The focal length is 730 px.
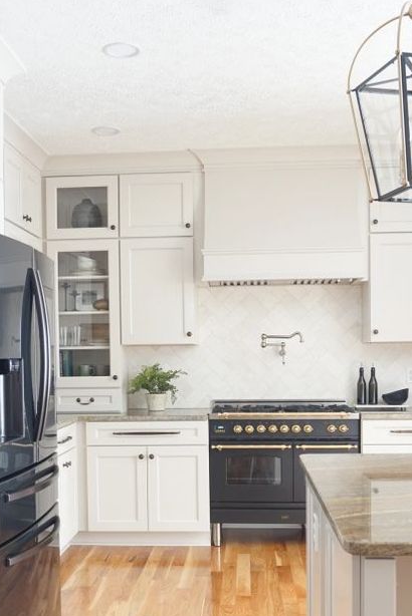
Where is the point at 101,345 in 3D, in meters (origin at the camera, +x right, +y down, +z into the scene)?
(-0.70, 0.26, 4.88)

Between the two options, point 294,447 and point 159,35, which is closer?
point 159,35

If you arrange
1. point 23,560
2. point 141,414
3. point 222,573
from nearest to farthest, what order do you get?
point 23,560
point 222,573
point 141,414

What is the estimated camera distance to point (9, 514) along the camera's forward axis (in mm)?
2507

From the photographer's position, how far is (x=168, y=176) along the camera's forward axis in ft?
16.2

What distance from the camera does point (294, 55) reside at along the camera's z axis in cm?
344

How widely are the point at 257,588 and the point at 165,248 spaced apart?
89.8 inches

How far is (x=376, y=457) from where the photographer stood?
2528mm

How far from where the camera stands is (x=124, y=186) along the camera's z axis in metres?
4.94

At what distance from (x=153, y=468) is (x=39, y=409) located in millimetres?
1853

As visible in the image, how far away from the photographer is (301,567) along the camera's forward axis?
404 centimetres

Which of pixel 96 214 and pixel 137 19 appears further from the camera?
pixel 96 214

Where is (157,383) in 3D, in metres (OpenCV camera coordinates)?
(-0.32, 0.51, 4.80)

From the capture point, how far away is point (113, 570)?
4030 mm

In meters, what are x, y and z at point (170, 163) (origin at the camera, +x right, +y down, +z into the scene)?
(-0.24, -0.94, 4.91)

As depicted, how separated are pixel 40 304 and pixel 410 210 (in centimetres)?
277

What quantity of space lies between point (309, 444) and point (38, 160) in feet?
8.28

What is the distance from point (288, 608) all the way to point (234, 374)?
2062 mm

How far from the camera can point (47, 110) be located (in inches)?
161

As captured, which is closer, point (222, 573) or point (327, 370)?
point (222, 573)

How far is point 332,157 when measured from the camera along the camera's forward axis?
4794mm

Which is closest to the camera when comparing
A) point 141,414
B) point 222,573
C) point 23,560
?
point 23,560

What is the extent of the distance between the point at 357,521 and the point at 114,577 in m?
2.69
